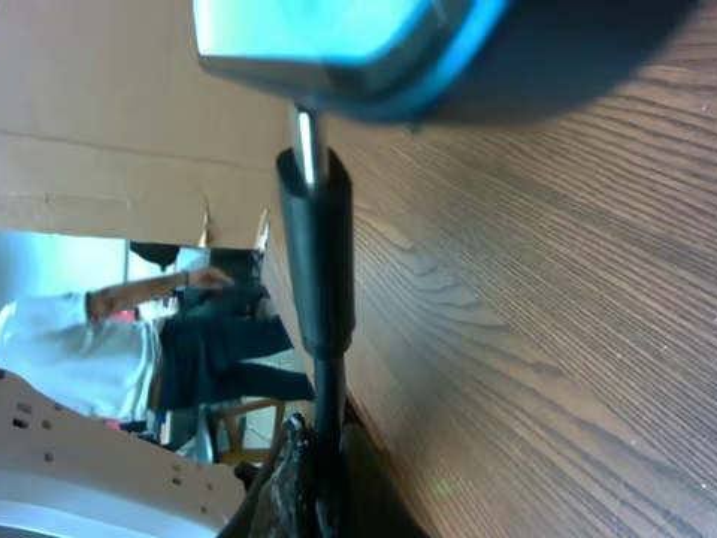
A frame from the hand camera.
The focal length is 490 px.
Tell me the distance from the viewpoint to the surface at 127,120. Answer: It's 71.4 cm away.
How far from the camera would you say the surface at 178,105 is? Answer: Looks like 73.2 cm.
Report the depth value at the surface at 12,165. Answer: The depth is 68.2 cm.
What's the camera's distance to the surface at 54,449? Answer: Close to 24.8 cm.
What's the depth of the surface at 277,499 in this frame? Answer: It's 6.5 cm away.
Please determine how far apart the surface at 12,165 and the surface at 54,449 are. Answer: They're about 60.7 cm apart.
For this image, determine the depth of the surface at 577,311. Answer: 27.6 cm, roughly.
